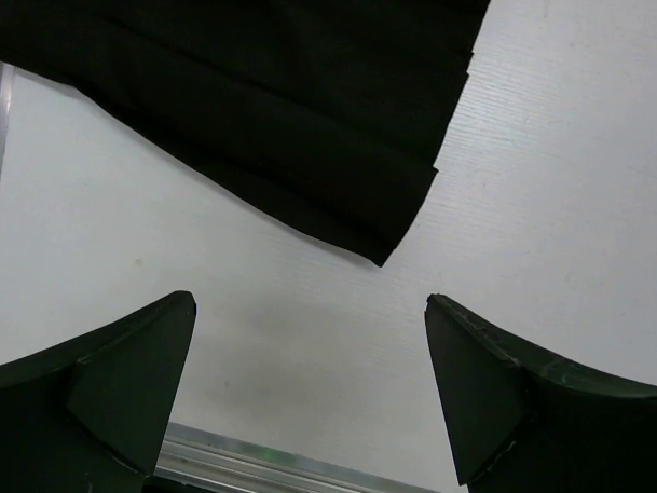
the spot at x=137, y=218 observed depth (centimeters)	33.0
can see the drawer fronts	No.
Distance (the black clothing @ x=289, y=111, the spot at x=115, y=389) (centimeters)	22.1
